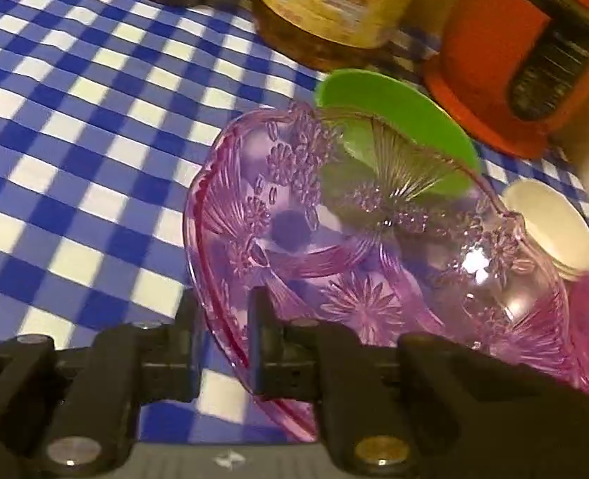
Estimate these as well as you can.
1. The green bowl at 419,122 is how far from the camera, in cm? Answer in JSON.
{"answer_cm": 46.7}
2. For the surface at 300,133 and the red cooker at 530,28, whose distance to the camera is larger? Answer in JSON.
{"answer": "red cooker at 530,28"}
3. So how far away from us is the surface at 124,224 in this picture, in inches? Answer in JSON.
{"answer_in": 13.6}
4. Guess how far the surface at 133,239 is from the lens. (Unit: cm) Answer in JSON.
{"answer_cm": 34.1}
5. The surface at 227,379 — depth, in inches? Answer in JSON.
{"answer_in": 12.1}
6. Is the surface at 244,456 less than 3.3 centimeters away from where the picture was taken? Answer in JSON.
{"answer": false}
